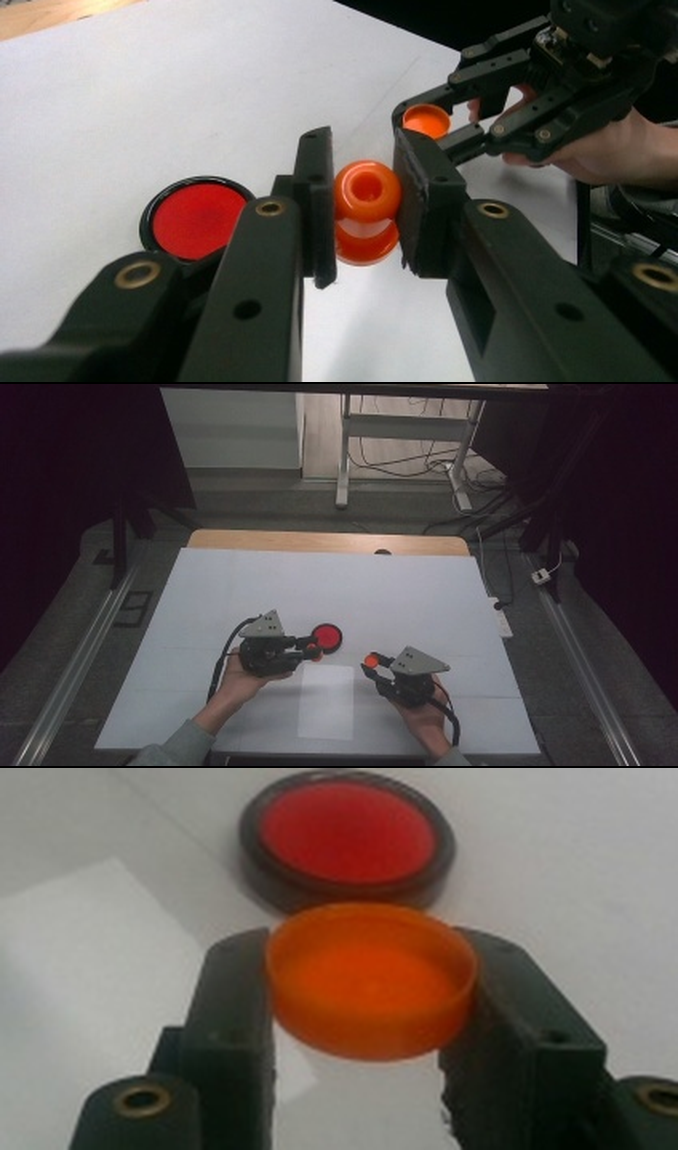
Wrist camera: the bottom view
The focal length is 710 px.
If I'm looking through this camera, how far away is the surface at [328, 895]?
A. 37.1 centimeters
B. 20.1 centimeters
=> B
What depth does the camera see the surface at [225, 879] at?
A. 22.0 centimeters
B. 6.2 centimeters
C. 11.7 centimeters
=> A
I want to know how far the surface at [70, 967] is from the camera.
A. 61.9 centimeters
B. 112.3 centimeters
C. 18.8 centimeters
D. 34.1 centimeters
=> C
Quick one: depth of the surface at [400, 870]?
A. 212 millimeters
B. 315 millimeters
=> A
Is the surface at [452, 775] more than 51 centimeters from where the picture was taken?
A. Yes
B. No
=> B
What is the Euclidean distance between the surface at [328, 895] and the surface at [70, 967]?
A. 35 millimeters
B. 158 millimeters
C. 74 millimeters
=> C
